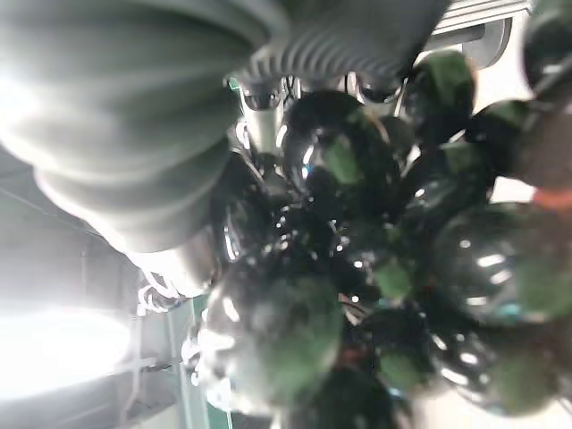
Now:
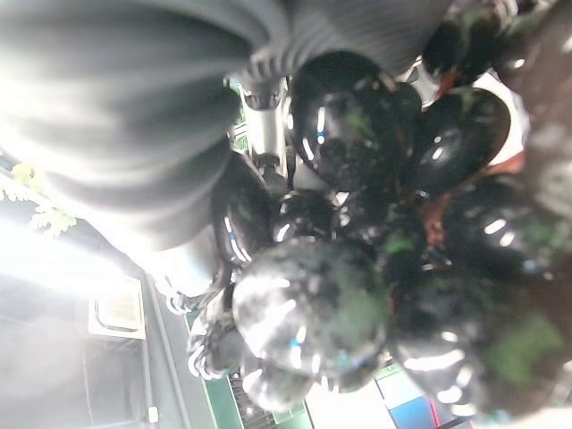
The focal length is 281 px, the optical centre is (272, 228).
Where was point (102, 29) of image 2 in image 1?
on the gripper
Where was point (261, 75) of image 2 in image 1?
on the gripper
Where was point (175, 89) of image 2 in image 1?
on the gripper
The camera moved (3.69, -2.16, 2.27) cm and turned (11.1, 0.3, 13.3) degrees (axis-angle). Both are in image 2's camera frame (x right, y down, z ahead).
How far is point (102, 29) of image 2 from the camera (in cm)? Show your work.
Match in image 1: it moves with the camera, so can't triangulate
Estimated depth ~ 4.4 cm
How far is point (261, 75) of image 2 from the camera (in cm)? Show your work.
Match in image 1: it moves with the camera, so can't triangulate
Estimated depth ~ 7.9 cm
